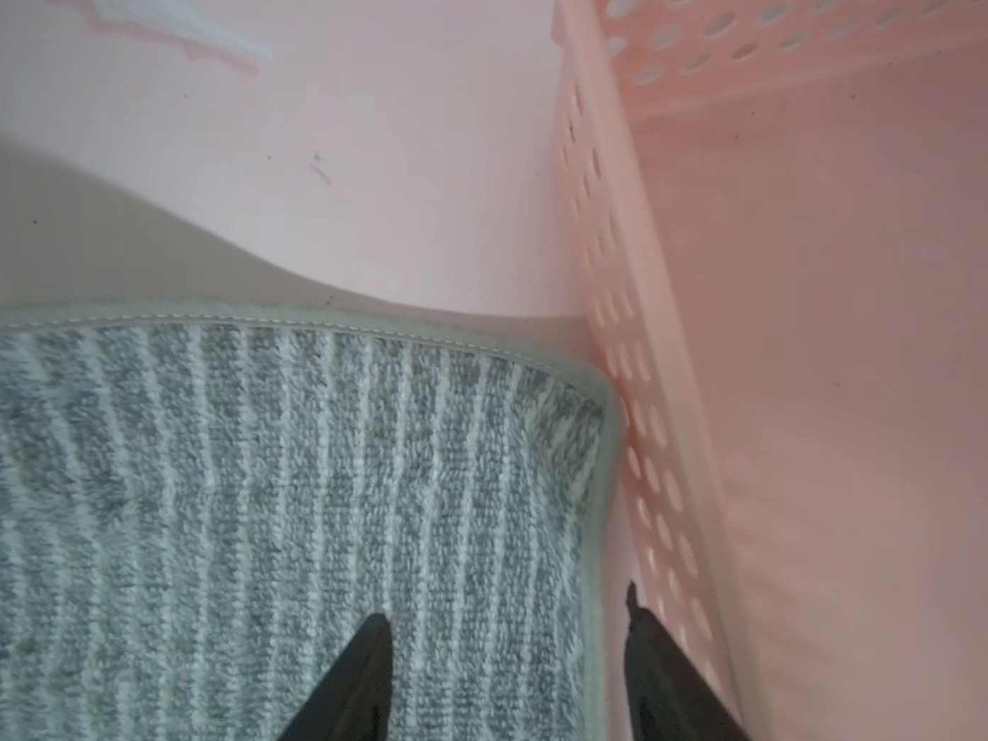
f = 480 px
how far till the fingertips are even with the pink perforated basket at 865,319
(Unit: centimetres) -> 9.2 cm
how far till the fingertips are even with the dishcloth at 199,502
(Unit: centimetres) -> 5.3 cm
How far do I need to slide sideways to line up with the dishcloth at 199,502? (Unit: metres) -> Left: 0.096 m
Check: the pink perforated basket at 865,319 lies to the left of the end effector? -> No
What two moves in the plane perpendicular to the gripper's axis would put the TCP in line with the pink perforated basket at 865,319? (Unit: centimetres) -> Right: 12.2 cm, up: 2.9 cm
